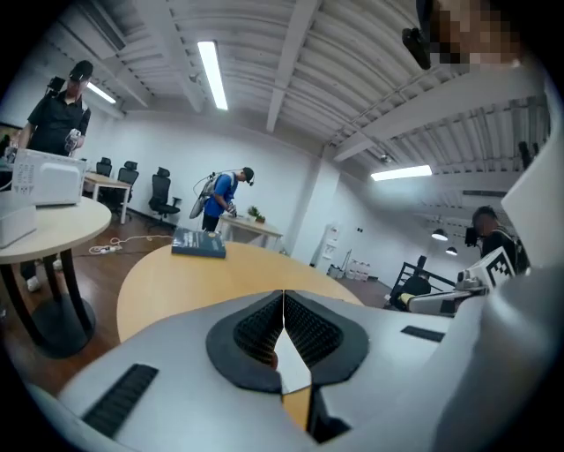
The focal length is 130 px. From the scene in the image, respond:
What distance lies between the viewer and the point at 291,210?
9.994ft

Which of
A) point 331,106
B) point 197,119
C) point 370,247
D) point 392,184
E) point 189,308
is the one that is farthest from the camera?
point 370,247

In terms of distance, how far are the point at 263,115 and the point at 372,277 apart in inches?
228.41

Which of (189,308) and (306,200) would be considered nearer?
(189,308)

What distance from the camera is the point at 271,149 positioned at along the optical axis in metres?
2.725

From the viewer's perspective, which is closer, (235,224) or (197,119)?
(235,224)

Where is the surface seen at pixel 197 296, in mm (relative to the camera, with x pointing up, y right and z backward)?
(-207, -249, -325)

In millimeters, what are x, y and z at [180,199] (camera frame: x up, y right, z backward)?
(576, -2203, -2419)

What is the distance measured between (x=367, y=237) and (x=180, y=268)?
4437mm

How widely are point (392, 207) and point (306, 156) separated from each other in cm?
340.6

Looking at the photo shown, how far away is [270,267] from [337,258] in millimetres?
3320

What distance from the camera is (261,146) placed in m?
2.672

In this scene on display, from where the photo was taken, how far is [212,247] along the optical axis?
1.984ft

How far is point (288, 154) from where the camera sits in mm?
2815

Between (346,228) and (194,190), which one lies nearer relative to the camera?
(194,190)

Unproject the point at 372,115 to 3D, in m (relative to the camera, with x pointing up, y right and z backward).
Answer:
(1.761, 1.422, -1.508)

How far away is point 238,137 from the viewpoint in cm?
253.7

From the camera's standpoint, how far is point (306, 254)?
10.034 feet

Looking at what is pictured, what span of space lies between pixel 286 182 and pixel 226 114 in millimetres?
2111

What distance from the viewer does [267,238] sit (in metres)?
2.980

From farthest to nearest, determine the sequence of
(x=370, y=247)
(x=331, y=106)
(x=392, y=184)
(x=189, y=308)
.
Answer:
(x=370, y=247) → (x=392, y=184) → (x=331, y=106) → (x=189, y=308)

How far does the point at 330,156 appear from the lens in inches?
110.41

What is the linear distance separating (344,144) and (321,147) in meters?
0.605
